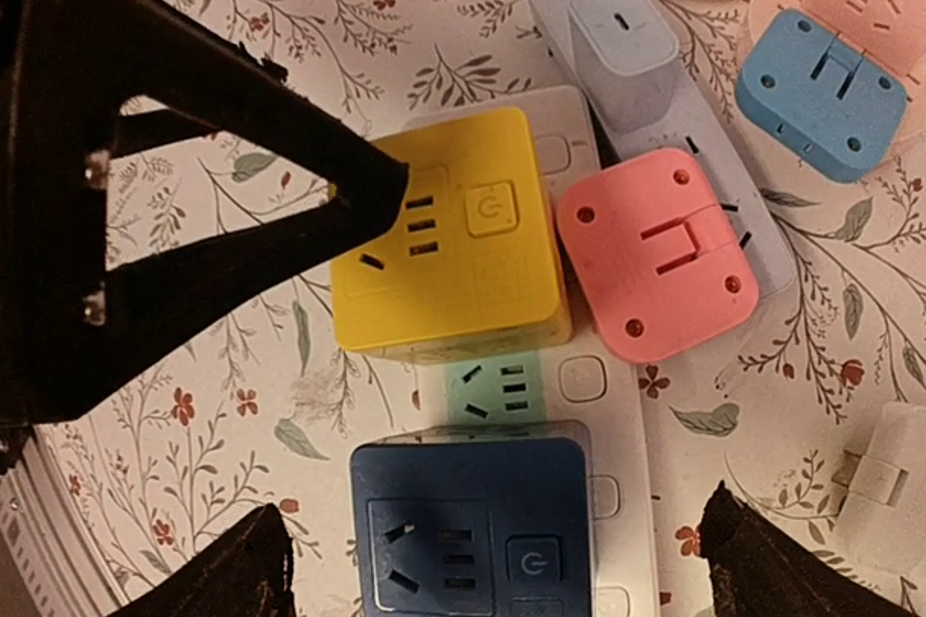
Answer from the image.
The white power strip at (616, 412) and the dark blue cube plug at (472, 534) differ in distance from the gripper's fingertips, and the farther object is the white power strip.
Horizontally in the image, the dark blue cube plug at (472, 534) is, relative to the flat pink plug at (654, 275), to the left.
In image terms, the vertical direction the white power strip at (616, 412) must move to reach the flat pink plug at (654, 275) is up.
